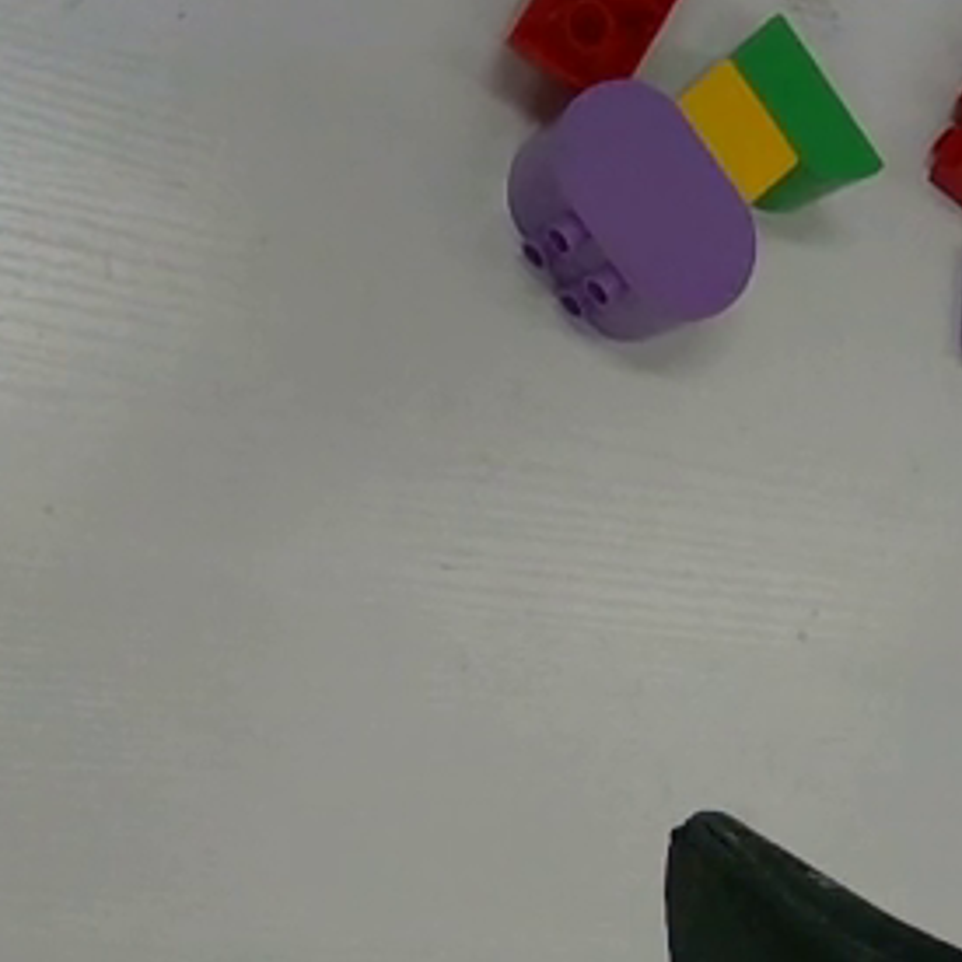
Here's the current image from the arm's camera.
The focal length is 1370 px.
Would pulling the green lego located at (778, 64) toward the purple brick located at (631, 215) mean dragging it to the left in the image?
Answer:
yes
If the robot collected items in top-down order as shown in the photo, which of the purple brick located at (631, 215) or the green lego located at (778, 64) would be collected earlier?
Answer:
the green lego
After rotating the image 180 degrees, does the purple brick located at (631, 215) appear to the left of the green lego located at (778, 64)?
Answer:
no
